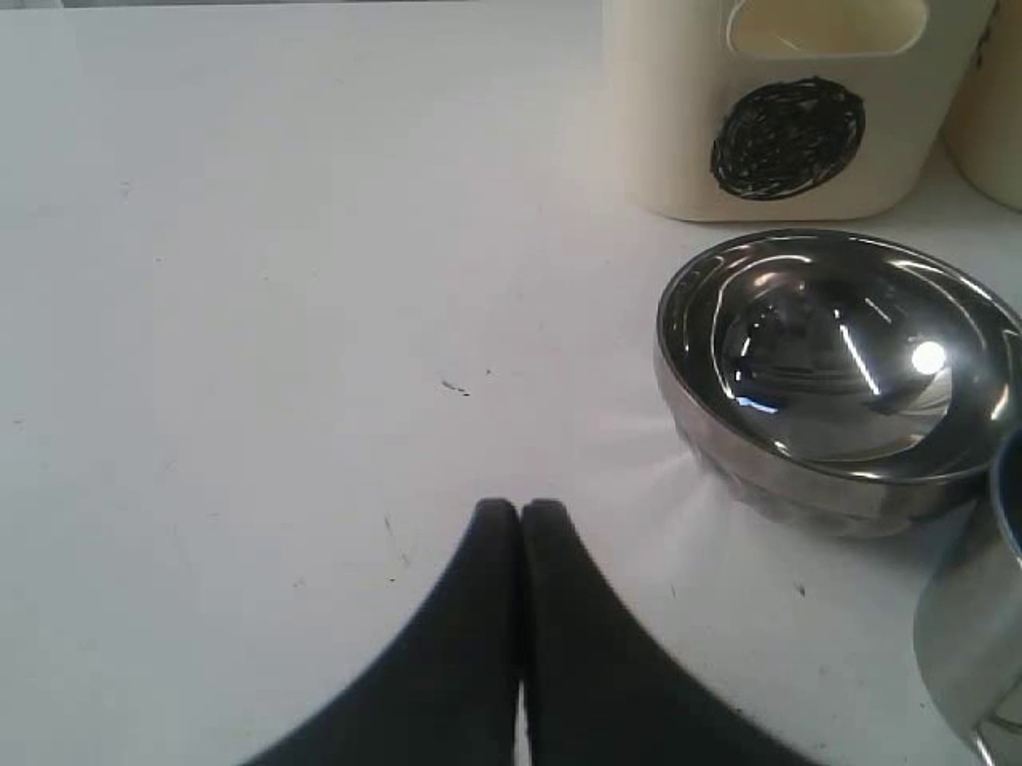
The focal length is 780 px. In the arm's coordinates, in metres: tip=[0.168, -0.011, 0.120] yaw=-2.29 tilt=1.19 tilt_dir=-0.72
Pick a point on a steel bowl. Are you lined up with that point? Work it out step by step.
Steel bowl: pixel (839, 375)
Where the gripper would land, going straight down: below the image
Offset right in the image: about 0.109 m
Offset up in the image: about 0.121 m
Image right, in the arm's axes = (cos(yaw), sin(yaw)) = (cos(-2.29), sin(-2.29)) = (-0.659, -0.752)
Image up, in the arm's axes = (-sin(yaw), cos(yaw)) = (0.752, -0.659)
Move = offset right * image right + offset up * image up = 0.109 * (-0.659, -0.752) + 0.121 * (0.752, -0.659) = (0.019, -0.162) m
Target = tip + move = (0.168, -0.011) + (0.019, -0.162) = (0.187, -0.173) m
Length of the move = sqrt(0.019^2 + (-0.162)^2) = 0.163 m
Lined up (within 0.02 m)? 0.163 >= 0.02, so no
